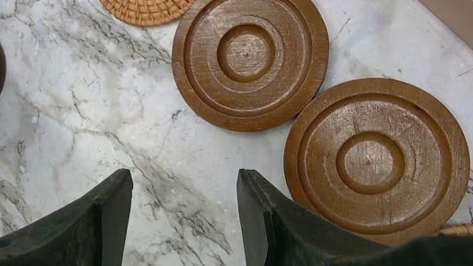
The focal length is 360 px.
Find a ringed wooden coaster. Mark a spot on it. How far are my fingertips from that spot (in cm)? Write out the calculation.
Where the fingertips would meet: at (184, 175), depth ≈ 14.9 cm
Ringed wooden coaster: at (377, 159), depth ≈ 22.8 cm
Forward = object depth - fingertip depth = 22.8 - 14.9 = 7.9 cm
Right of the fingertips ≈ 12.1 cm
Down from the fingertips ≈ 0.0 cm
Straight-line distance = √(forward² + right² + down²) = √(7.9² + 12.1² + 0.0²) = 14.5 cm
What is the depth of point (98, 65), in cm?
29.0
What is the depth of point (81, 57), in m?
0.294
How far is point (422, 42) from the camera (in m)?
0.225
